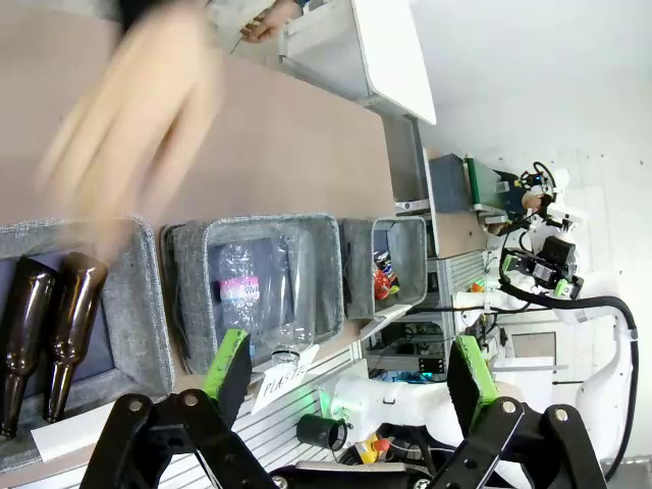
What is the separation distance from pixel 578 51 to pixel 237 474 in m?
3.059

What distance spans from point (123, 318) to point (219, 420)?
38.0 centimetres

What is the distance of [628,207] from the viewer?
2377 millimetres

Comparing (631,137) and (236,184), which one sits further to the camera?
(631,137)

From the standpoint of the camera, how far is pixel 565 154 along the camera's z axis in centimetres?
267.0

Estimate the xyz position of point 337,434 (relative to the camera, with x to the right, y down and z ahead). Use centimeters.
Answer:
(3.0, 46.0, 84.4)

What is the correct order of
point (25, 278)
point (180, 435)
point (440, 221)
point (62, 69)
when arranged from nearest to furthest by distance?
point (180, 435) → point (25, 278) → point (62, 69) → point (440, 221)

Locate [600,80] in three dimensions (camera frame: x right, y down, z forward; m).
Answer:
(2.363, -1.454, 2.302)

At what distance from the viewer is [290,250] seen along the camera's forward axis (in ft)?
2.202

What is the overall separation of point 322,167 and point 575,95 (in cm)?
298.2

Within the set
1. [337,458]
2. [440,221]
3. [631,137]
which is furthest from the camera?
[631,137]

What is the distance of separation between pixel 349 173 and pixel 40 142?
682mm

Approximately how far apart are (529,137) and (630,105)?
104.1 cm

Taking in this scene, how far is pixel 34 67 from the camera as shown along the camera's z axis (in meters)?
0.323

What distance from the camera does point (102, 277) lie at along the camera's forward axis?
0.366 meters

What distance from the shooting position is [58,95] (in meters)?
0.357

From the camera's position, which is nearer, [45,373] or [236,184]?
[45,373]

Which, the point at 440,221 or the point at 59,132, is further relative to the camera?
the point at 440,221

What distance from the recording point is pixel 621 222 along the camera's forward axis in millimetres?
2430

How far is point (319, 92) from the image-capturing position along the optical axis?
0.814m

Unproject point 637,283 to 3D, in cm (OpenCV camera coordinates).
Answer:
(268.9, 29.1, 236.7)

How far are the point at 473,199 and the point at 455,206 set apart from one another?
0.841ft

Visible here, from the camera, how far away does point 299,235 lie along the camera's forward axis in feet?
2.199
